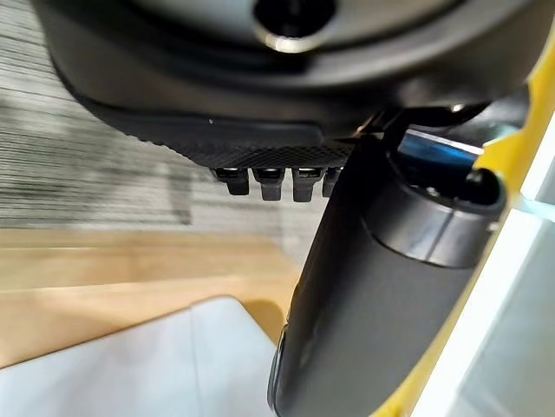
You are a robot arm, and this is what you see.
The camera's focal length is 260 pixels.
> Is distance camera to the spot at pixel (225, 231) smaller than 24 centimetres? Write 1 for yes and 0 for no.
0
> Is distance camera to the spot at pixel (467, 101) smaller than 9.7 centimetres? Write 1 for yes and 0 for no.
1
> Is distance camera to the spot at pixel (200, 217) smaller than 100 centimetres? Write 1 for yes and 0 for no.
1
> Is distance camera to the spot at pixel (70, 23) smaller than 2 centimetres? Write 1 for yes and 0 for no.
0
> Is distance camera to the spot at pixel (81, 290) smaller than 20 centimetres? Write 1 for yes and 0 for no.
0
> Is distance camera to the spot at pixel (128, 47) smaller than 8 centimetres? Write 1 for yes and 0 for no.
1
> The spot at pixel (331, 156) — depth? Round it. Don't use digits.
nine centimetres
